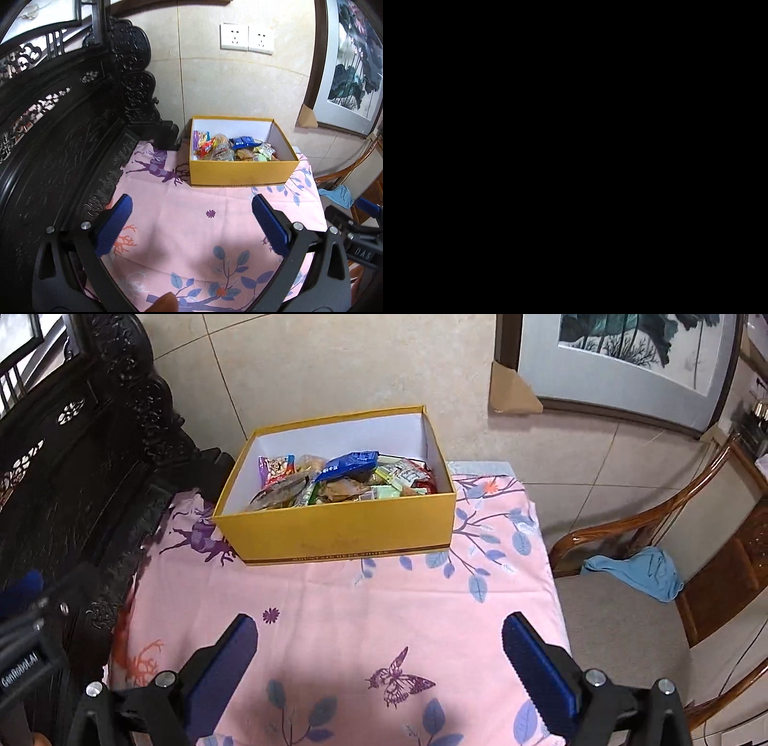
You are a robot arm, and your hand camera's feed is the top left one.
The estimated depth of the yellow box at pixel [241, 174] from the camera is 38.5 cm.
The estimated depth of the blue packet at pixel [243, 142] from the camera is 46.4 cm.
When point [124, 68] and point [268, 124] are compared by distance to the camera, the closer is point [124, 68].
The pink flowered tablecloth at pixel [191, 230] is at a depth of 34.6 cm.
